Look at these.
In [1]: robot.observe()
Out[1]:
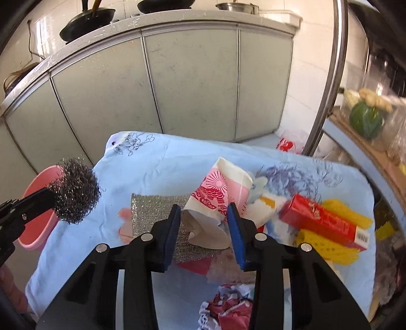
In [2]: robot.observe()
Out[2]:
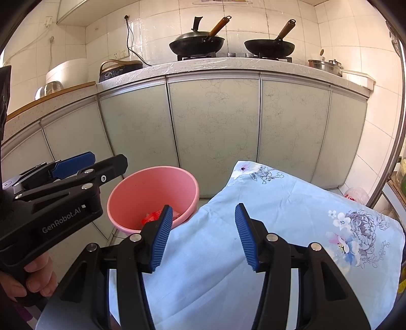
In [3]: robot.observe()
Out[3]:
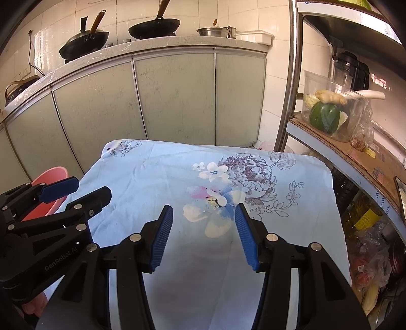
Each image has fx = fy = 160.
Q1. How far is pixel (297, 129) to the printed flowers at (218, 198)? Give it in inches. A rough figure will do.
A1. 13 inches.

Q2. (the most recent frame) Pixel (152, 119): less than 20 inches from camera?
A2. Nope.

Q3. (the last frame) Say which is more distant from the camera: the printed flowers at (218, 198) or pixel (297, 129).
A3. Pixel (297, 129).

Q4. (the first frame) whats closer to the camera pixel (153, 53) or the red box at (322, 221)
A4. The red box at (322, 221).

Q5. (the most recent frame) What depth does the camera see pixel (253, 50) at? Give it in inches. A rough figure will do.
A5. 27 inches.

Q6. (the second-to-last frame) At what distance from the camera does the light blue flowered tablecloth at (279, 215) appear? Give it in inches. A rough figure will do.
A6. 11 inches.

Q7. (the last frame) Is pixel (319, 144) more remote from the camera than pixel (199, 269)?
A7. Yep.

